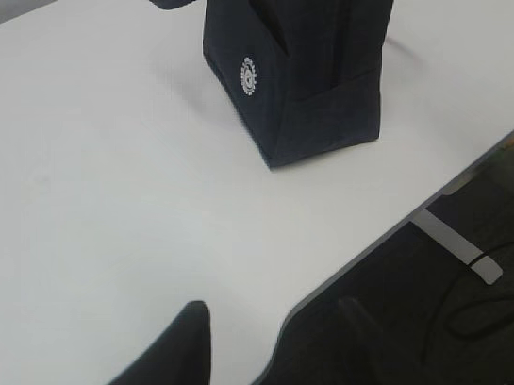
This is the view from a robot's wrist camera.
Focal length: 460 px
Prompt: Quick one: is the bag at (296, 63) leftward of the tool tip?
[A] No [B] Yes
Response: A

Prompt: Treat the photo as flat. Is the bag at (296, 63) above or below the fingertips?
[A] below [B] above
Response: B

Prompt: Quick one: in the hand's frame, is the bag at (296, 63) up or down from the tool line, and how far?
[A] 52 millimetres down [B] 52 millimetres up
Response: B

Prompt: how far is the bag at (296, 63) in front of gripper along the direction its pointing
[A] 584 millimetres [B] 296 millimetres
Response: B

